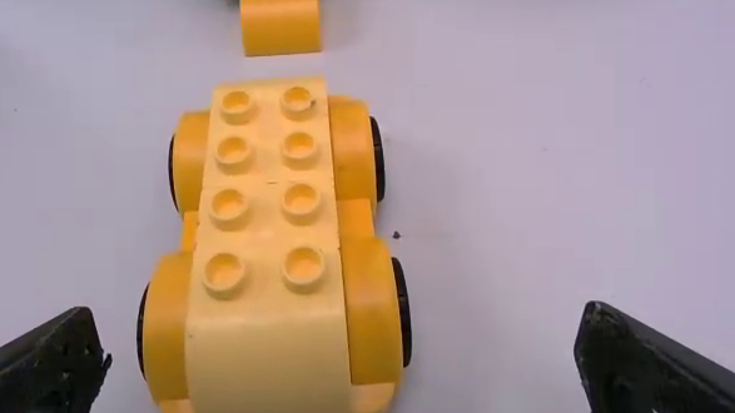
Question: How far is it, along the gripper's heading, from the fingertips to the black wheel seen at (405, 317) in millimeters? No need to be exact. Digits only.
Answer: 12

